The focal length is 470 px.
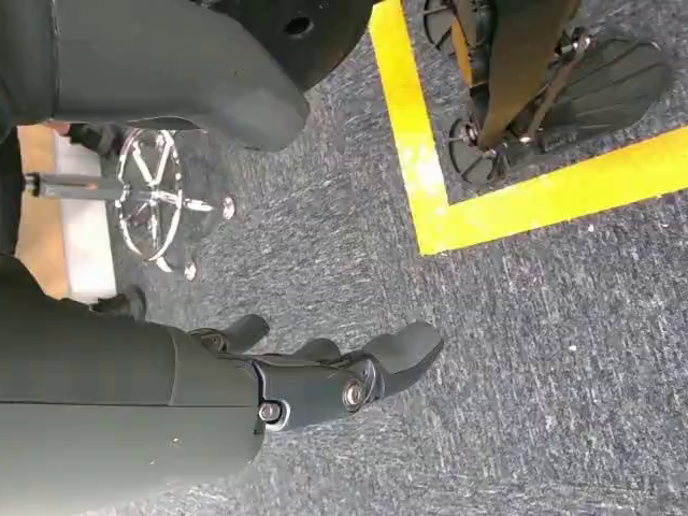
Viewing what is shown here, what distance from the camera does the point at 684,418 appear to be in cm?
46.0

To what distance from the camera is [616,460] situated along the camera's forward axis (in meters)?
0.497

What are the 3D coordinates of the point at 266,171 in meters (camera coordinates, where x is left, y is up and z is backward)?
(0.138, 0.152, -0.814)

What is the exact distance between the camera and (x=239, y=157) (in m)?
0.860

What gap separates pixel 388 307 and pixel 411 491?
0.857ft

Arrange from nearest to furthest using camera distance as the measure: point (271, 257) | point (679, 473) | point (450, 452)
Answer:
point (679, 473) → point (450, 452) → point (271, 257)

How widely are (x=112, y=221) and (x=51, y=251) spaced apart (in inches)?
6.47

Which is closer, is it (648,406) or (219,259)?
(648,406)

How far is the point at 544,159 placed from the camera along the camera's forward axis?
0.524 meters

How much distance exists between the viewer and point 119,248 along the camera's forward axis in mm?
1176

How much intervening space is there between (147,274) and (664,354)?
1006 millimetres

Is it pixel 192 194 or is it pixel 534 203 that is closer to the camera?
pixel 534 203

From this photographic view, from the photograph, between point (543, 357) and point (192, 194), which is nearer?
point (543, 357)

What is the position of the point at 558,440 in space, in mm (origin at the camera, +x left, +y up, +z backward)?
(-239, -204, -532)

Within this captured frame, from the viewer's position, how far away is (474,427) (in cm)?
59.5

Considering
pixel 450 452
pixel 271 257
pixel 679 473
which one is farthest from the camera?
pixel 271 257

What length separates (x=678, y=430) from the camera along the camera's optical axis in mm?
464

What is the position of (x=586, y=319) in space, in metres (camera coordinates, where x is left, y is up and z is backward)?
(-0.256, -0.066, -0.508)

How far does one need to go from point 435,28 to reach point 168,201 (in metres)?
0.659

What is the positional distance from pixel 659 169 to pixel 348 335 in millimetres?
440

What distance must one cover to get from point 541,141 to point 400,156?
0.612ft

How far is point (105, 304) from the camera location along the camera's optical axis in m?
1.121

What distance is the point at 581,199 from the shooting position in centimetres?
50.5
